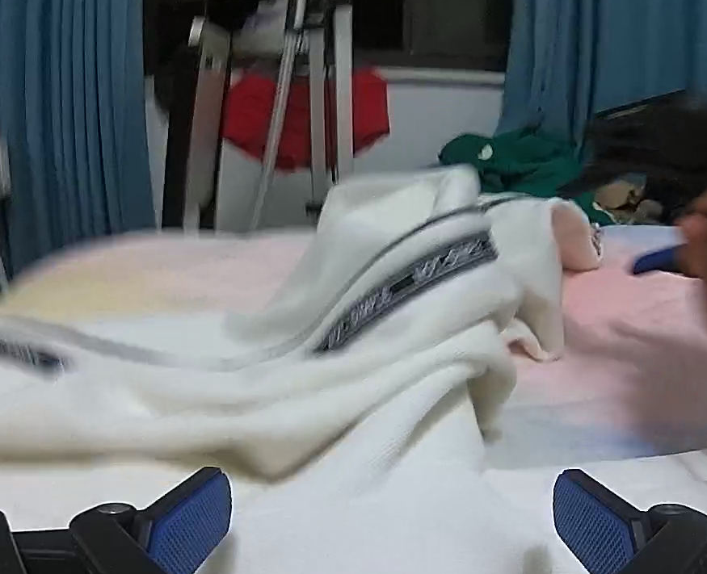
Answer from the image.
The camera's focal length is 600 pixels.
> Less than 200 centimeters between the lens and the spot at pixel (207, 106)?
yep
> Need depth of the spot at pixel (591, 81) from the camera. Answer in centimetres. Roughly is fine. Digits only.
164
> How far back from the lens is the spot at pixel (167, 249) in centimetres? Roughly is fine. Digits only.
59
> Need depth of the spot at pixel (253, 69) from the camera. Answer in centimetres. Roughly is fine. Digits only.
139
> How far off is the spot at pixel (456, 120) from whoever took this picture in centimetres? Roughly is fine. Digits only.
179
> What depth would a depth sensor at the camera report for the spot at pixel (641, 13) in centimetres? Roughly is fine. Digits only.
156
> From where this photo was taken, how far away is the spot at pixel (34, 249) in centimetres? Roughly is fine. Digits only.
176
